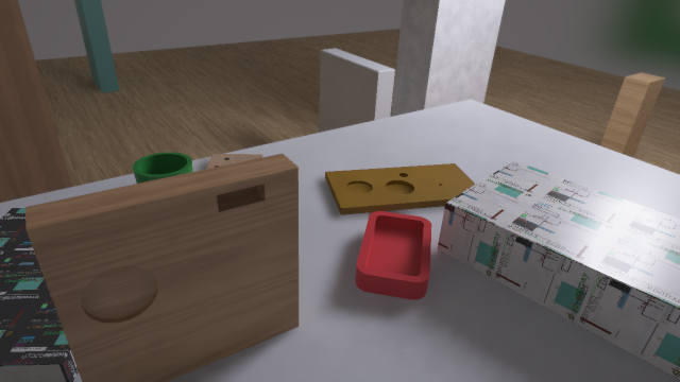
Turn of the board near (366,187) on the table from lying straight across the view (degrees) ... 13
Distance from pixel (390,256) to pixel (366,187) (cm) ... 13.1
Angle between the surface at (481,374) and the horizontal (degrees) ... 0
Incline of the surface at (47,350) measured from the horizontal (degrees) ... 0
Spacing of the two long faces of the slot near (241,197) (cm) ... 1.1
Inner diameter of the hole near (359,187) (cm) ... 3.0
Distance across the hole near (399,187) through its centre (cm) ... 3.3
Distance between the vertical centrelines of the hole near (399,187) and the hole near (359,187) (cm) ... 4.6
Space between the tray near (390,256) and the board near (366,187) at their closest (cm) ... 2.7
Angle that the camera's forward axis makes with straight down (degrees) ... 60
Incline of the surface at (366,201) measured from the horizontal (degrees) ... 1
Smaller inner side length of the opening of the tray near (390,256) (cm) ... 4.5
